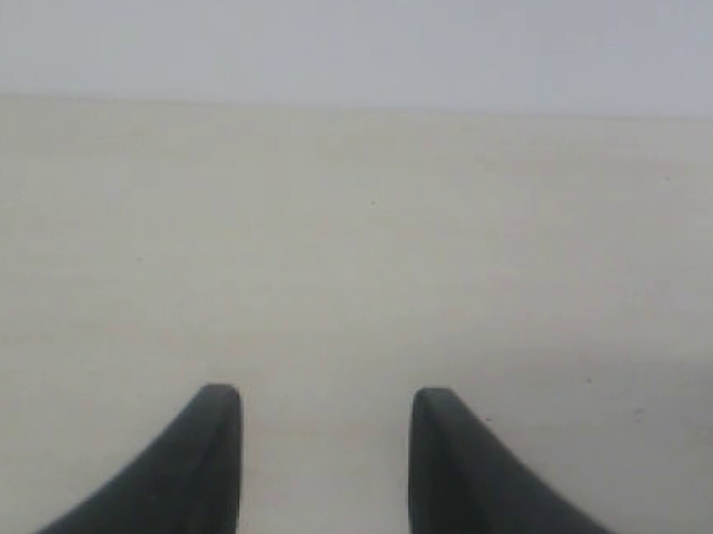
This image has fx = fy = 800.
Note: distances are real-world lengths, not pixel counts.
Distance between pixel [587, 105] and pixel [336, 257] please 311 millimetres.
If you measured from the camera, would pixel [295, 207] or pixel [587, 105] be closer? Pixel [295, 207].
Depth reading at pixel [477, 203]? 551 millimetres.
please estimate depth for pixel [340, 53] 643 millimetres.
For this image, determine the depth of pixel [336, 257]. 487 millimetres.
Which one's nearer, pixel [208, 164] or pixel [694, 377]? Pixel [694, 377].
Quick check: how far is pixel [694, 377] from pixel [477, 203]? 191 millimetres.
